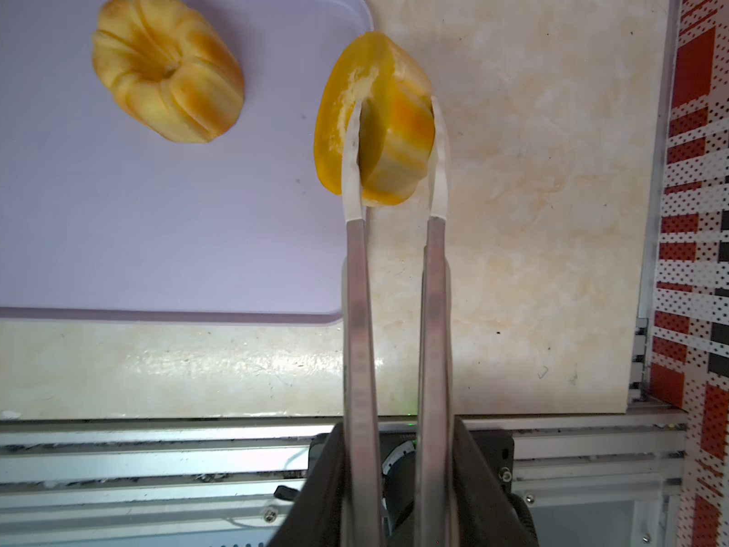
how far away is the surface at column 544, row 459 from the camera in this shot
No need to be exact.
31 cm

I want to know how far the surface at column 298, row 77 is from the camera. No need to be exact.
26 cm

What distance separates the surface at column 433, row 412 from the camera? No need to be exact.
8 cm

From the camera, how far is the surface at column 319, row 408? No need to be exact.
29 cm

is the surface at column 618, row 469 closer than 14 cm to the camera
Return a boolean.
false

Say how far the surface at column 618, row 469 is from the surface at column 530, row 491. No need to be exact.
11 cm

